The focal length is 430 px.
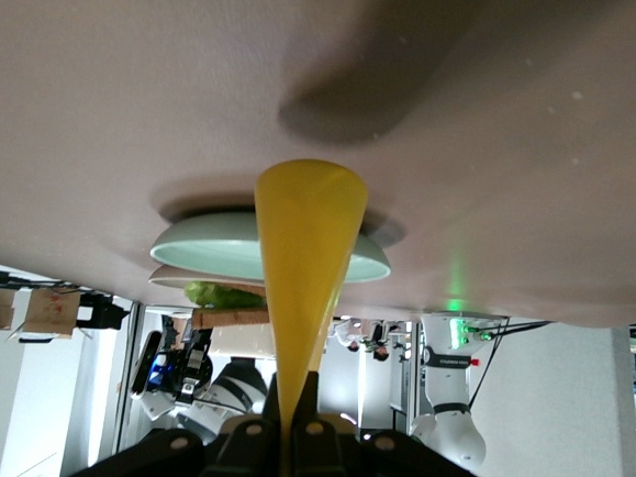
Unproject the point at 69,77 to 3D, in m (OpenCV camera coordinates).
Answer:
(-0.085, -0.055, 0.146)

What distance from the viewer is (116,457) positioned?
0.344ft

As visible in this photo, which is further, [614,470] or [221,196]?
[614,470]

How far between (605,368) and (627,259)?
2.799 ft

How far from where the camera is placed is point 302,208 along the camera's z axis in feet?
0.475

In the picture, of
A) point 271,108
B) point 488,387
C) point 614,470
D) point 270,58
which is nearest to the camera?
point 270,58

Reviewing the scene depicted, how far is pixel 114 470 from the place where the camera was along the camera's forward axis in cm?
9.9

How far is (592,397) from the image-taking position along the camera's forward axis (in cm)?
104.8

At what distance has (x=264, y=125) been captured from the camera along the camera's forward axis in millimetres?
171

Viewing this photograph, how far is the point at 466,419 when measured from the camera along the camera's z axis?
3.529ft

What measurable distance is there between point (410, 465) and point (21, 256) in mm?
707

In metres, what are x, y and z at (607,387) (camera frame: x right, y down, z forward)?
(0.706, 0.362, 1.009)

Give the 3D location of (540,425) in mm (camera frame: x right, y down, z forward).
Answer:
(649, 545, 1210)

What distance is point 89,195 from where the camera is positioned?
0.938 feet

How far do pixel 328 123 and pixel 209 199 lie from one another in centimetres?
13.6

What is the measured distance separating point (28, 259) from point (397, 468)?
728mm

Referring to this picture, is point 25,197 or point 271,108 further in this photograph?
point 25,197

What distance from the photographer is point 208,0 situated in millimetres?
106

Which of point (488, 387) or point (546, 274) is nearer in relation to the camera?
point (546, 274)

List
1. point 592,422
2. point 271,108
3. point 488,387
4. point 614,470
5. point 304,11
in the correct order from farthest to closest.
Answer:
1. point 488,387
2. point 592,422
3. point 614,470
4. point 271,108
5. point 304,11

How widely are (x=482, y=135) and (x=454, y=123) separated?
1.5cm

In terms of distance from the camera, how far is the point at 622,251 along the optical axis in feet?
1.084

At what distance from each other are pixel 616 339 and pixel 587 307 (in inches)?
17.32
